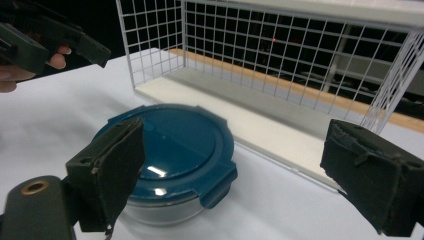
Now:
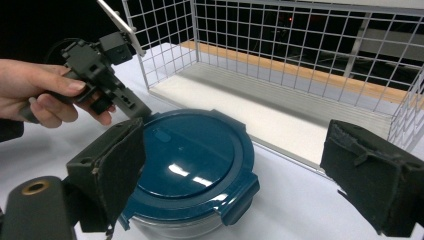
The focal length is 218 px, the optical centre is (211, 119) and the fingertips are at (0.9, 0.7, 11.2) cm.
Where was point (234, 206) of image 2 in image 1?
[213, 189]
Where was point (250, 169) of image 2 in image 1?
[229, 158]
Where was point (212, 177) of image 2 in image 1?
[193, 162]
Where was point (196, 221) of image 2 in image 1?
[176, 201]
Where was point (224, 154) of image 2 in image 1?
[205, 144]
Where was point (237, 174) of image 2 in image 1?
[217, 161]
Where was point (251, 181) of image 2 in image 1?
[230, 168]
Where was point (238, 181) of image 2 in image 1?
[217, 167]
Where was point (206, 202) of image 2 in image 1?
[186, 183]
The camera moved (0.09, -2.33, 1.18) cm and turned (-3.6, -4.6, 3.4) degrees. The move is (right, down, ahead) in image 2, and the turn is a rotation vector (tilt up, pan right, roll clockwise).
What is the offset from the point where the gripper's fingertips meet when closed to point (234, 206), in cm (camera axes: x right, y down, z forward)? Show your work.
Match in image 1: (213, 189)
Lens distortion: small
Corrected for the turn = (213, 189) rotated by (3.6, 4.6, -3.4) degrees = (234, 174)
Parallax in y = 174 − 206 = -32 px
Pixels from centre = 174 − 119 = 55 px
Depth = (focal length × move down − pixels from centre × move ahead) ÷ parallax = (218 × (-2.33) − 55 × 1.18) ÷ (-32) = (-507.94 − 64.9) ÷ (-32) = -572.84 ÷ (-32) = 17.9 cm
Right of the camera = (x − centre x) × depth ÷ focal length = (234 − 211) × 17.9 ÷ 218 = 1.9 cm
Down from the camera = (y − centre y) × depth ÷ focal length = (206 − 119) × 17.9 ÷ 218 = 7.1 cm
From the fingertips = (right, down, depth) − fingertips = (1.9, 7.1, 17.9) − (0.9, 0.7, 11.2) = (1.0, 6.4, 6.7) cm
Between the fingers? no
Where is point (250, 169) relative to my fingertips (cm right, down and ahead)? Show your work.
Match in image 1: (229, 158)
Lens distortion: small
Corrected for the turn = (229, 158) rotated by (3.6, 4.6, -3.4) degrees = (248, 143)
Parallax in y = 143 − 169 = -26 px
Pixels from centre = 143 − 119 = 24 px
Depth = (focal length × move down − pixels from centre × move ahead) ÷ parallax = (218 × (-2.33) − 24 × 1.18) ÷ (-26) = (-507.94 − 28.32) ÷ (-26) = -536.26 ÷ (-26) = 20.6 cm
Right of the camera = (x − centre x) × depth ÷ focal length = (250 − 211) × 20.6 ÷ 218 = 3.7 cm
Down from the camera = (y − centre y) × depth ÷ focal length = (169 − 119) × 20.6 ÷ 218 = 4.7 cm
From the fingertips = (right, down, depth) − fingertips = (3.7, 4.7, 20.6) − (0.9, 0.7, 11.2) = (2.8, 4.0, 9.4) cm
Between the fingers? no
